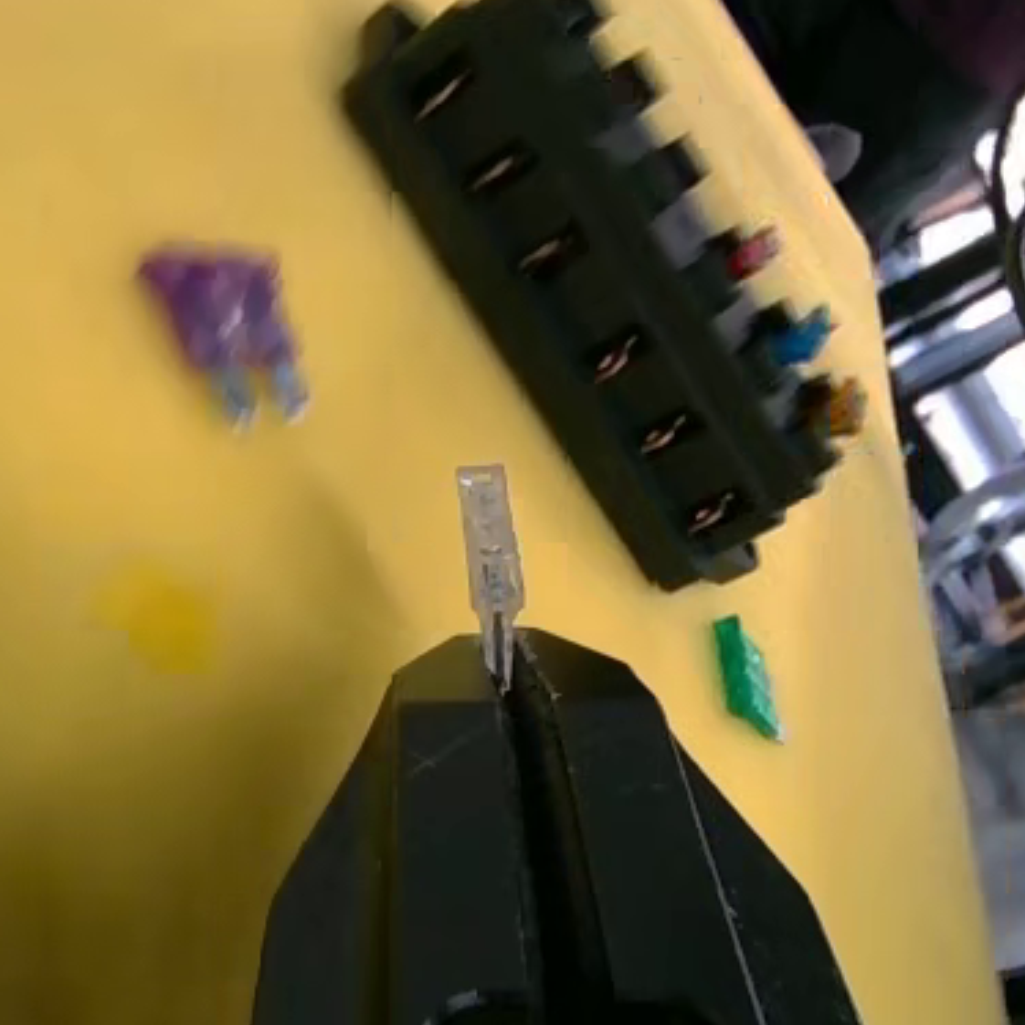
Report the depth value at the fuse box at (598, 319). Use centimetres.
16.2 cm
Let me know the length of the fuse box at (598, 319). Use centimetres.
9.0 cm
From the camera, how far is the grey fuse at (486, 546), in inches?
4.0 in
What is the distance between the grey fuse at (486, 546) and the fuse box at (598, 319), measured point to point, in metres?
0.073 m
